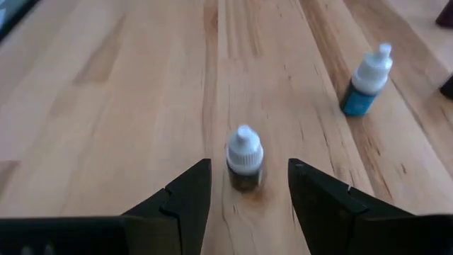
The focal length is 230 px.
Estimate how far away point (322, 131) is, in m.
0.150
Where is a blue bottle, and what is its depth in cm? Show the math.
Location: (370, 77)
Opposite edges: (347, 115), (389, 45)
Apparent size = √((389 - 347)² + (115 - 45)²) = 82 px
Actual size ≈ 4.9 cm
Depth = focal length × actual size / apparent size = 230 × 4.9 / 82 = 13.7 cm
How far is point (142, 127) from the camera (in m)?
0.162
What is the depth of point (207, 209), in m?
0.095
